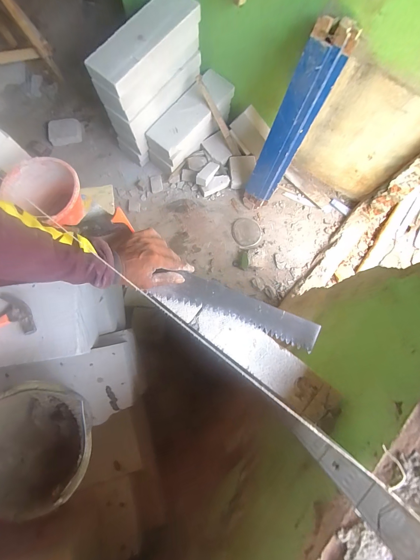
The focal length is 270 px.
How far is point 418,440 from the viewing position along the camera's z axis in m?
0.341

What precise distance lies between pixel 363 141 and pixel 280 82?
25.72 inches

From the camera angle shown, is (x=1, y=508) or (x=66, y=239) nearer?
(x=66, y=239)

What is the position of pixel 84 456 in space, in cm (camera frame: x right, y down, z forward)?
(-25.8, 36.3, 54.7)

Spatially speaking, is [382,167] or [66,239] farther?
[382,167]

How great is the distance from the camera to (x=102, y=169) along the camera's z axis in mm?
1963

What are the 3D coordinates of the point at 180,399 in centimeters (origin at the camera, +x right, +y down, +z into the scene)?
(-16.1, 65.9, 146.3)

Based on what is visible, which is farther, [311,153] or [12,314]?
[311,153]

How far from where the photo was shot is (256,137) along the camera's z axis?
179.1 centimetres

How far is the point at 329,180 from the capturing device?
192.0 centimetres

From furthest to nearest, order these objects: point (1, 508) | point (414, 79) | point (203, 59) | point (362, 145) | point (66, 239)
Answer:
point (203, 59) > point (362, 145) > point (414, 79) > point (1, 508) > point (66, 239)

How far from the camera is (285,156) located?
152.3 centimetres

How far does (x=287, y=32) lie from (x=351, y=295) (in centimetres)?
145.3

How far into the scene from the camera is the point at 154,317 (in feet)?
5.417

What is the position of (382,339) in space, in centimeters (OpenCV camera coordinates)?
(34.3, 11.8, 53.1)

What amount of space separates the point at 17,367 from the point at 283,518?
73.6 centimetres

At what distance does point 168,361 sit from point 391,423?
1311 millimetres

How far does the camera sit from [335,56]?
3.693 ft

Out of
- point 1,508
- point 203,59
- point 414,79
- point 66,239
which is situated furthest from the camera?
point 203,59

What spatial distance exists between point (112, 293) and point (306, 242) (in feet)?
4.798

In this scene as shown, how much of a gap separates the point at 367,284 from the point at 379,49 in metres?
1.062

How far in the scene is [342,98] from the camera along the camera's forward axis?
1391 millimetres

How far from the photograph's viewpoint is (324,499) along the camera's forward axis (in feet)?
1.209
